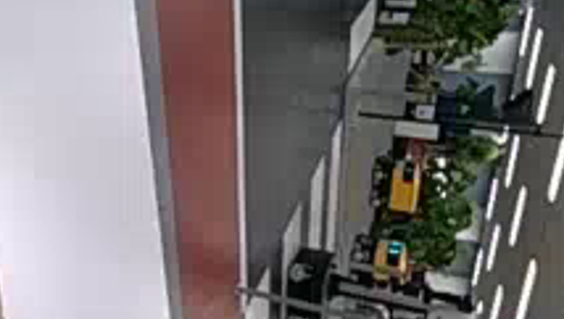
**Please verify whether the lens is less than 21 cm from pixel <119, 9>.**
no

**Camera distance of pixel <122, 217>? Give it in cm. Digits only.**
40.2

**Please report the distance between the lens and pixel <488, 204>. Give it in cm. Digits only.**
1231.1

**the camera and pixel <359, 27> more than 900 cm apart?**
no

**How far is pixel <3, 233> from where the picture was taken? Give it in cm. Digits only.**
28.0

